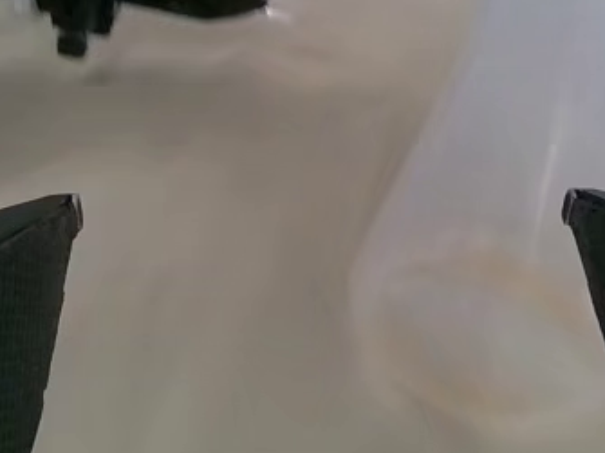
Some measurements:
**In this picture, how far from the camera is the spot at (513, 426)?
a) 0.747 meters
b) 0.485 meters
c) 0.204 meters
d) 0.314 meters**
c

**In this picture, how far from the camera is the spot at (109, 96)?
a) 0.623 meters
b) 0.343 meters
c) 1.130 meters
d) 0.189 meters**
b

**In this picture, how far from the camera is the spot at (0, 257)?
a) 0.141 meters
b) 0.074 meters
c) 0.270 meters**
b

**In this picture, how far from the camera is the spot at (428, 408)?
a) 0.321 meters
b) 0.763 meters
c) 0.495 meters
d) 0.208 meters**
d

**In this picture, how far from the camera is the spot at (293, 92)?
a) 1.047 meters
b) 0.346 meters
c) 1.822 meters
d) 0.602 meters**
b

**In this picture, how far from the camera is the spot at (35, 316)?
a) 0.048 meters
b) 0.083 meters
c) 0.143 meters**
b

